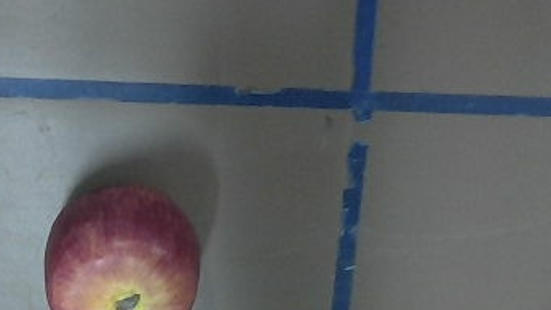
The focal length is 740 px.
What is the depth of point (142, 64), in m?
0.362
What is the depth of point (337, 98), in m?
0.370
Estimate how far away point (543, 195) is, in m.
0.388
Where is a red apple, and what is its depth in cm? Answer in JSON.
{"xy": [123, 246], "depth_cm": 32.2}
